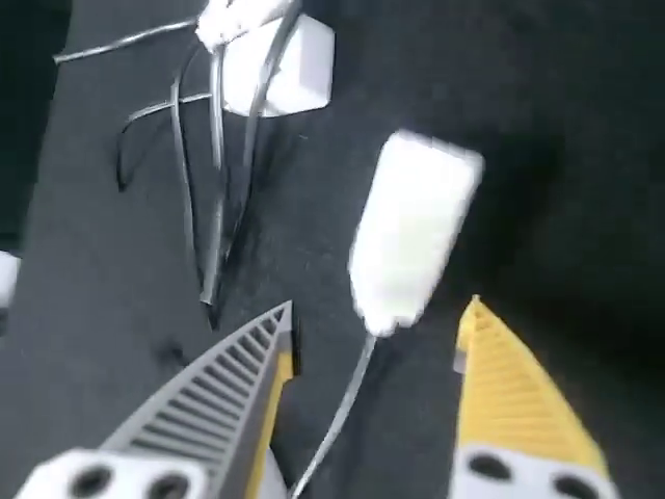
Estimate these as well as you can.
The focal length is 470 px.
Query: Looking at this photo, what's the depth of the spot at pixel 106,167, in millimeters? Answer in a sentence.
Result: The spot at pixel 106,167 is at a depth of 305 mm.
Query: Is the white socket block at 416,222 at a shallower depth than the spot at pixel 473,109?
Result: yes
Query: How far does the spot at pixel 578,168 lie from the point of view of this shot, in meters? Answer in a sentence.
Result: The spot at pixel 578,168 is at a depth of 0.122 m.
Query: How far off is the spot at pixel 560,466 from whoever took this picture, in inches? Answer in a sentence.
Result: The spot at pixel 560,466 appears at a camera distance of 2.9 in.
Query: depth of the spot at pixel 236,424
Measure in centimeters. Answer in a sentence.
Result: The estimated depth of the spot at pixel 236,424 from the camera is 8.6 cm.
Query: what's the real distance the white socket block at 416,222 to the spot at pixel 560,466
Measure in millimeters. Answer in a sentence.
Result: The segment joining the white socket block at 416,222 and the spot at pixel 560,466 has a length of 62 mm.
